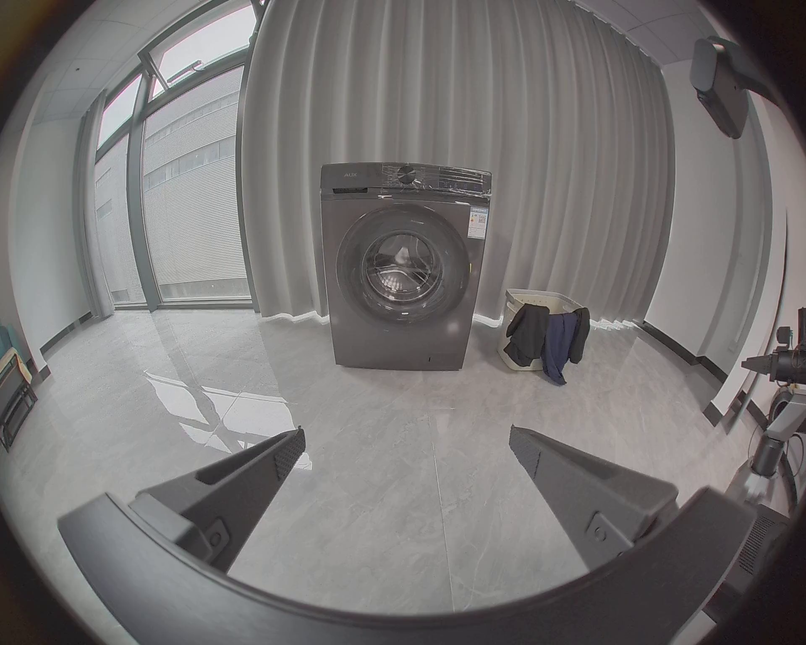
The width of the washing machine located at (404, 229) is 59.0 cm.
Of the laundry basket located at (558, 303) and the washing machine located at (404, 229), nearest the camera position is the washing machine.
